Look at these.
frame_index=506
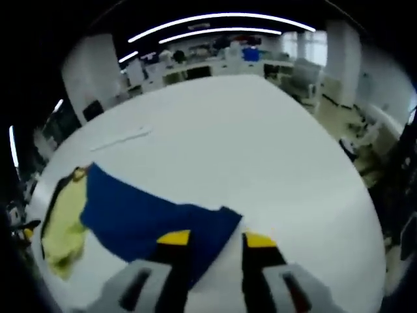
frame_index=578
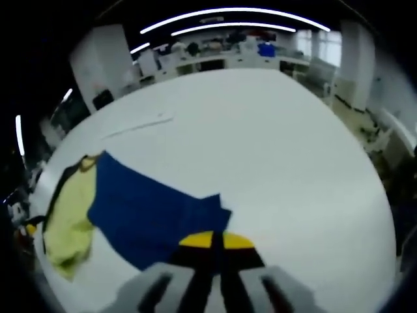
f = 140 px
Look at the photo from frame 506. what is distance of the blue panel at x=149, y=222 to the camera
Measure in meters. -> Depth: 0.161 m.
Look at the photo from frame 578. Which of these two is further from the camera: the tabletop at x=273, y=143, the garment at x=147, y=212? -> Looks like the tabletop.
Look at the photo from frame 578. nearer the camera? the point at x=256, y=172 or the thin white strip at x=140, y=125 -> That's the point at x=256, y=172.
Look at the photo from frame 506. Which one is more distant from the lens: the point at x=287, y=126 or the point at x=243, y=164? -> The point at x=287, y=126 is further.
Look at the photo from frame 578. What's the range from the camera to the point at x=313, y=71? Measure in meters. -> 1.197 m.
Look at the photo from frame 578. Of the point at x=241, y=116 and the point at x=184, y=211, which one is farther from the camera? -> The point at x=241, y=116, by depth.
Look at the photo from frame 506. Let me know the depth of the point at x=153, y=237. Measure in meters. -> Its depth is about 0.141 m.
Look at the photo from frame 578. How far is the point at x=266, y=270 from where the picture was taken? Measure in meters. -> It's roughly 0.055 m from the lens.
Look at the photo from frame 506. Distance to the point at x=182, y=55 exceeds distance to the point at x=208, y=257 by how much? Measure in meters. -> Around 3.596 m, I think.
